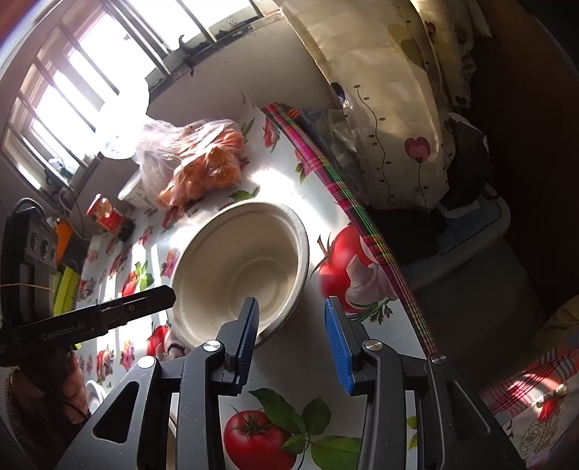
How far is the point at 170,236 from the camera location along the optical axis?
0.338 meters

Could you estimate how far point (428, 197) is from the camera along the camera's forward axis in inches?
12.29

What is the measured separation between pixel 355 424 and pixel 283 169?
0.271 meters

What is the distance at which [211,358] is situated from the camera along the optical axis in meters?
0.070

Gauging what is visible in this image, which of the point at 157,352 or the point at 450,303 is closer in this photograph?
the point at 157,352

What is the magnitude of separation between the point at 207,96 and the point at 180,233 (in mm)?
376

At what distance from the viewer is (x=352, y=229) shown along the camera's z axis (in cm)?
16.8

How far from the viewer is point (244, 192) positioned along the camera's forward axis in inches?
11.72

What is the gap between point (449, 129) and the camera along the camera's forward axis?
0.289m

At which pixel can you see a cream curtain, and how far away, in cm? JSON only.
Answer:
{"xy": [391, 109], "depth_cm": 25.3}

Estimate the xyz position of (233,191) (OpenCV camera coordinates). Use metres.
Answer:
(-0.081, -0.079, 0.313)

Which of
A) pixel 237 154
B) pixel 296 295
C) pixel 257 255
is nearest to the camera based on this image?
pixel 296 295

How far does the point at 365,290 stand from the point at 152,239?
0.391 meters

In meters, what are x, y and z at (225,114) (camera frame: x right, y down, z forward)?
(-0.164, -0.339, 0.486)

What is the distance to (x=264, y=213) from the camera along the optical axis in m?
0.183

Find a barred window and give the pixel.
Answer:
(72,90)

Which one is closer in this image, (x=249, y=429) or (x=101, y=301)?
(x=249, y=429)

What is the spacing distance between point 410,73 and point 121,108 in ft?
1.324

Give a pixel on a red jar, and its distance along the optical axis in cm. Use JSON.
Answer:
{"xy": [105, 213], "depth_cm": 40.4}

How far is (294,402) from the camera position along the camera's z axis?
0.134m
